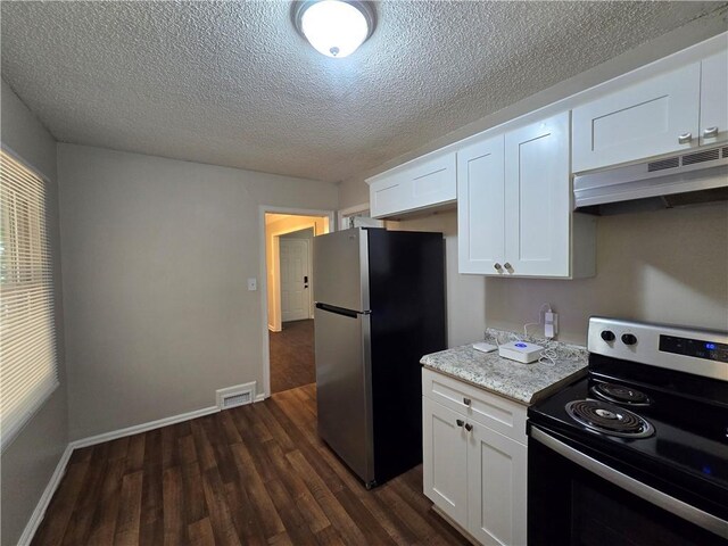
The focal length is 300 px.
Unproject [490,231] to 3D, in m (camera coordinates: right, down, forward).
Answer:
(0.70, -0.23, 1.68)

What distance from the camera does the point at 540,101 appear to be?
1.79m

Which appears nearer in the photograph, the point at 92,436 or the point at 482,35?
the point at 482,35

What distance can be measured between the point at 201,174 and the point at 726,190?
3477 millimetres

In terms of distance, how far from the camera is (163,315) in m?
2.79

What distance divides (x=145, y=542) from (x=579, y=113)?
2.98m

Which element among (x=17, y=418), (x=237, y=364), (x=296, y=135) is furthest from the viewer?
(x=237, y=364)

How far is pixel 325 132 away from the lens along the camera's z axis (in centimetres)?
229

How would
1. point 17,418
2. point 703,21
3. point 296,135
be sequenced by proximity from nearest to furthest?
point 703,21, point 17,418, point 296,135

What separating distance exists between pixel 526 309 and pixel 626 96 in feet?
3.79

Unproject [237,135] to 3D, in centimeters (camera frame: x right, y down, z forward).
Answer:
(-97, -105, 232)

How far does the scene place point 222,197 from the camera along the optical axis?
304 centimetres

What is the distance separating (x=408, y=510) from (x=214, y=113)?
2.73m

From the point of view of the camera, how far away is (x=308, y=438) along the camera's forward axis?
100 inches

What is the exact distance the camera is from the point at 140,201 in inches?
106

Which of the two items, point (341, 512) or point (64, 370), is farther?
point (64, 370)

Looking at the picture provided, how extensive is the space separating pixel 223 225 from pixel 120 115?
1214 millimetres

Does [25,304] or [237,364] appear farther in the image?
[237,364]

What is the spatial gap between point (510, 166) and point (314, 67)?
111 centimetres

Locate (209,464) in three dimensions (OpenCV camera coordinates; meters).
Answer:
(-1.13, 1.40, 2.22)

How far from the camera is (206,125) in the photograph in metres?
2.15

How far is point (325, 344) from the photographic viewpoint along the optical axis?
2348mm

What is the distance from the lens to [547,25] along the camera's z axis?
1.28 m
